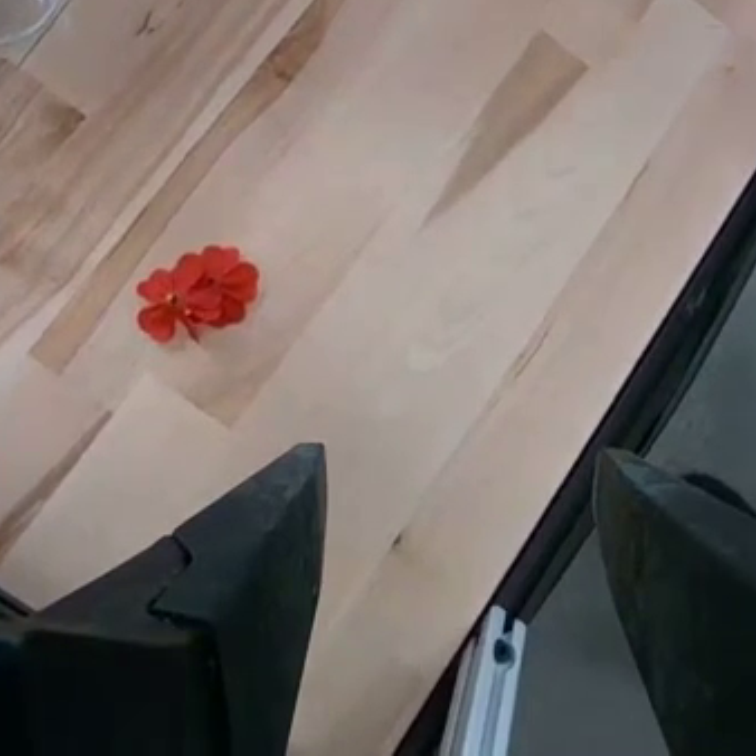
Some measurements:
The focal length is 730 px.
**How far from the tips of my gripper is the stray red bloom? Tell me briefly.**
Around 9 inches, I'd say.

